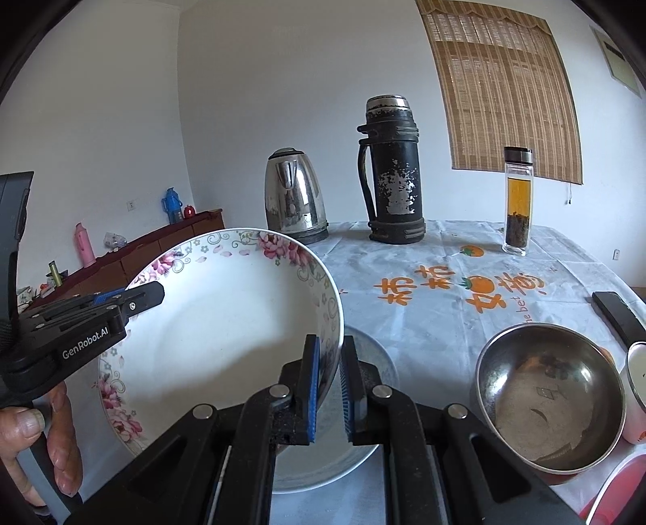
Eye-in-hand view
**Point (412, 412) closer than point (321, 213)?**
Yes.

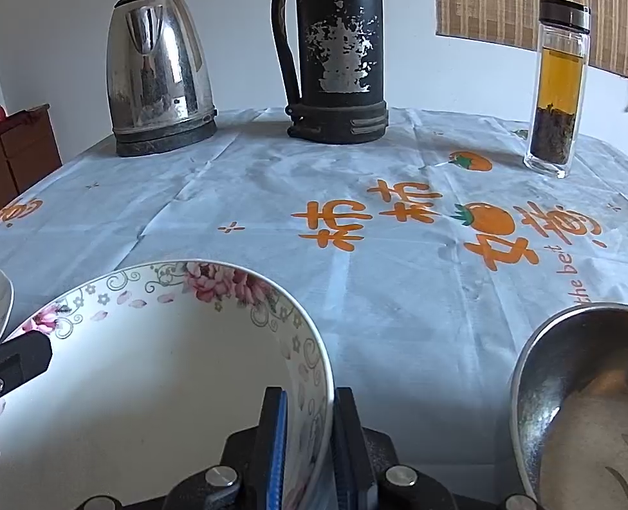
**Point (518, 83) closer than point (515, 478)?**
No.

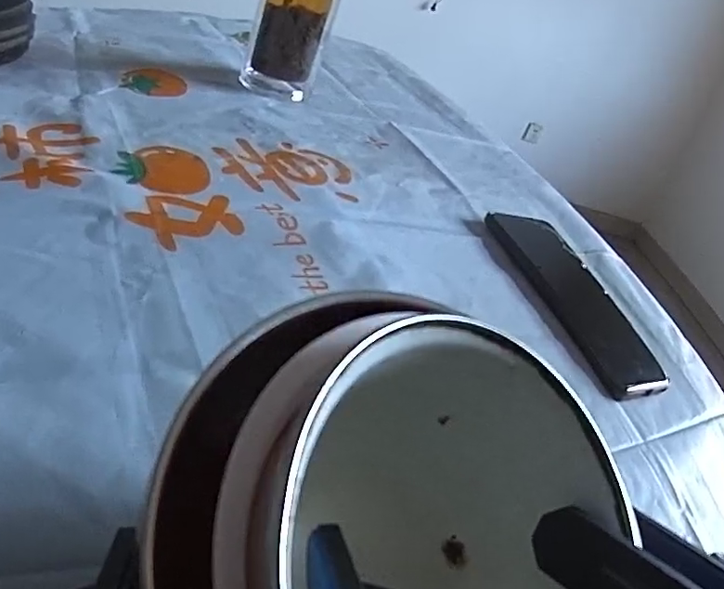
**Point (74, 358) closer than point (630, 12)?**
Yes.

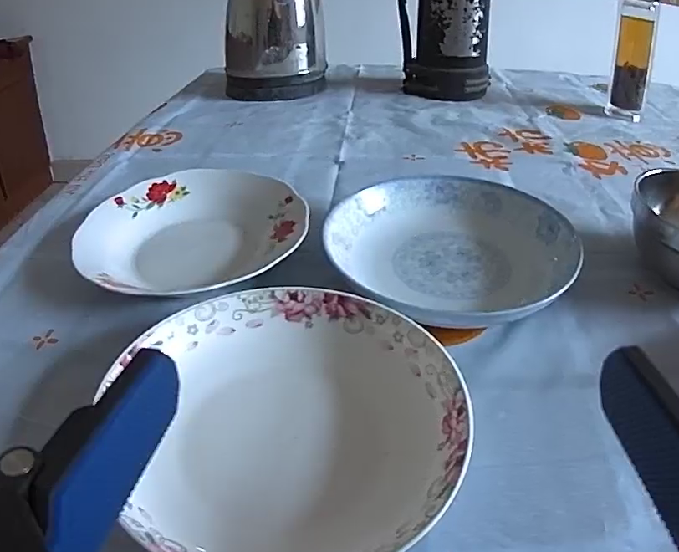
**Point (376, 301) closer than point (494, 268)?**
Yes.

